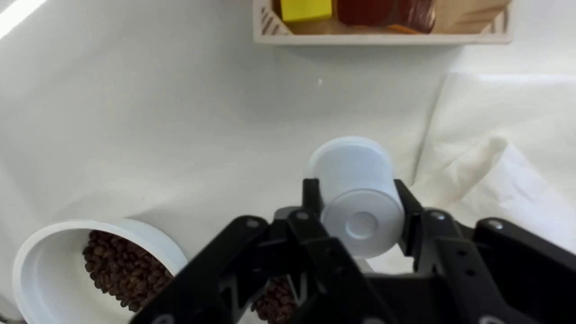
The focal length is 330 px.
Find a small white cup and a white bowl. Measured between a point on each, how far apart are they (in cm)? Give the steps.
Small white cup: at (351, 167), depth ≈ 14.9 cm
White bowl: at (56, 294), depth ≈ 29.6 cm
Gap in the image plane ≈ 26.3 cm
Depth gap = 29.6 - 14.9 = 14.7 cm
Straight-line distance = √(gap in the image plane² + depth gap²) = √(26.3² + 14.7²) = 30.1 cm
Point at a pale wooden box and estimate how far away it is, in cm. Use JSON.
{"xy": [474, 21], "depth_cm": 18.4}
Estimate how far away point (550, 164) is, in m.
0.215
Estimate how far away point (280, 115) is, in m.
0.249
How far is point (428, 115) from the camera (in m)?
0.237
